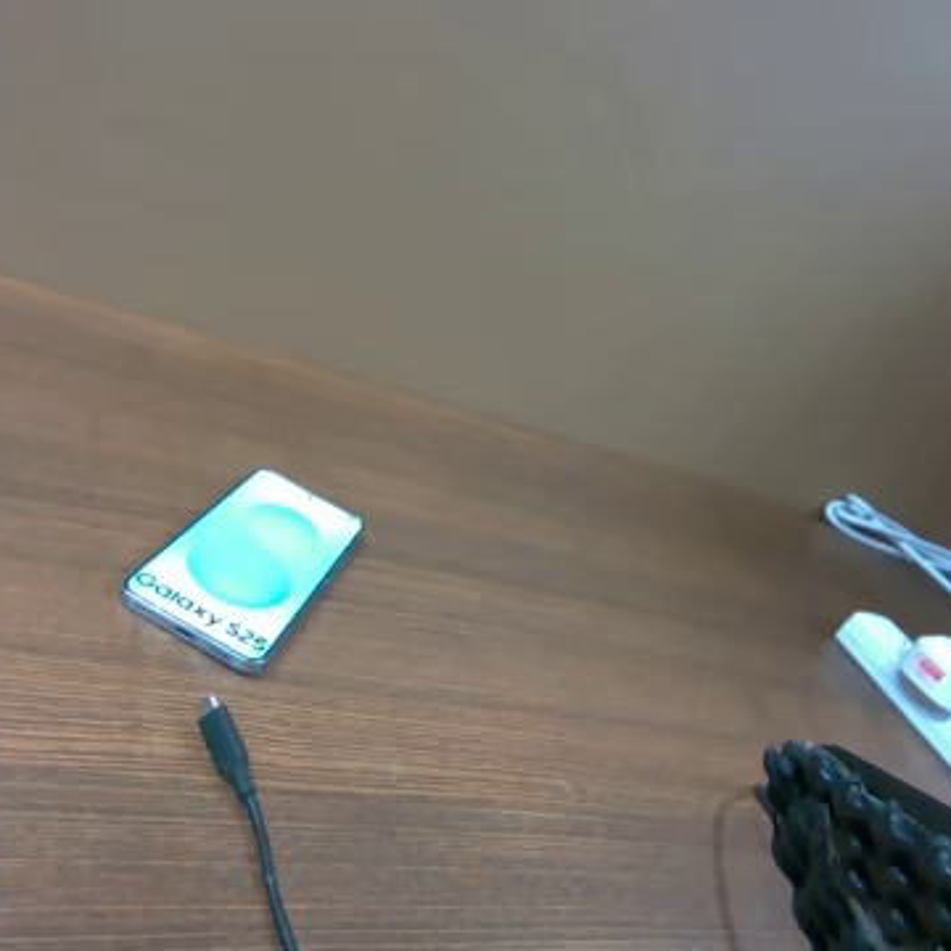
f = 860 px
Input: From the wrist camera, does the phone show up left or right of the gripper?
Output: I'd say left.
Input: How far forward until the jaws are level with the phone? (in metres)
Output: 0.254 meters.
